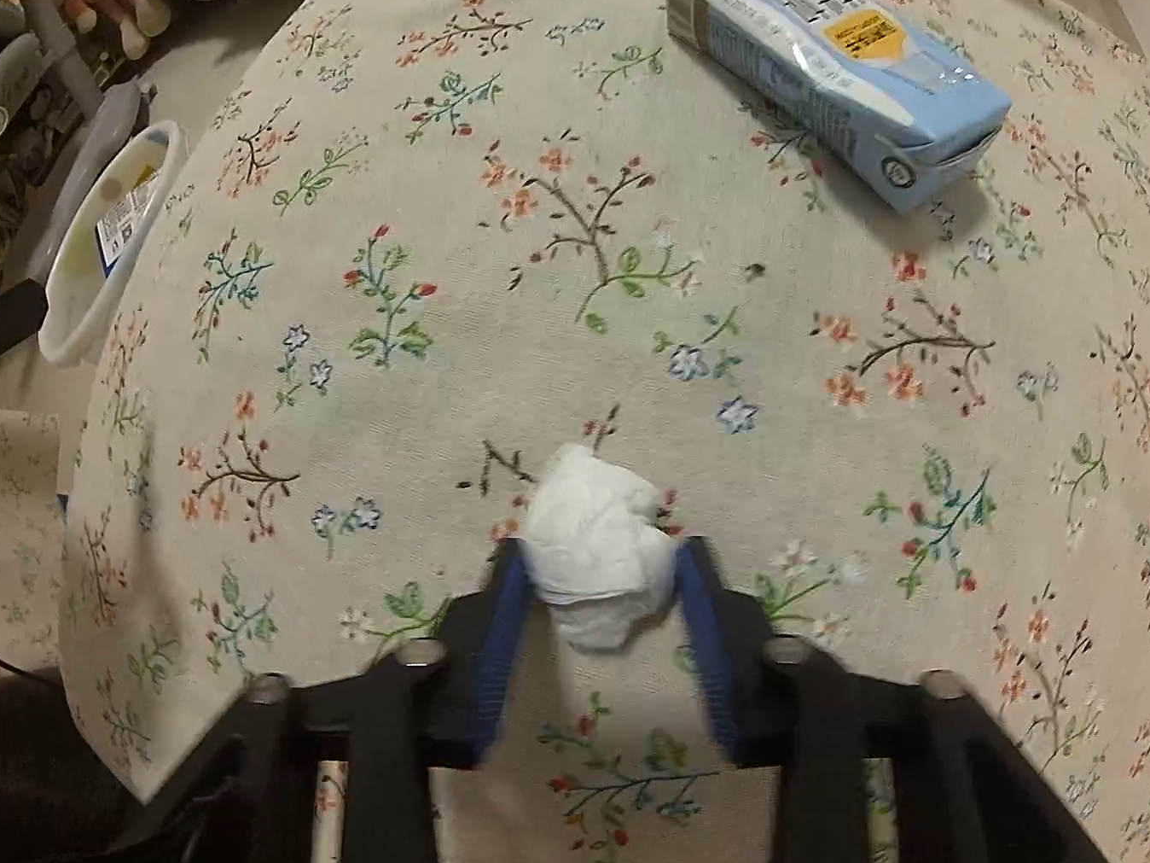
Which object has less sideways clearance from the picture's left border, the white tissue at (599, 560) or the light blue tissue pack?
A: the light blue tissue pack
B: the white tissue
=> B: the white tissue
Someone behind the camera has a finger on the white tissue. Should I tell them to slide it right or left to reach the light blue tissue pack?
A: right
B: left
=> A: right
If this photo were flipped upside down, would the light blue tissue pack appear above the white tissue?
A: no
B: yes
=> A: no
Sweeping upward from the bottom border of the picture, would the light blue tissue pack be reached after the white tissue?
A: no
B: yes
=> B: yes
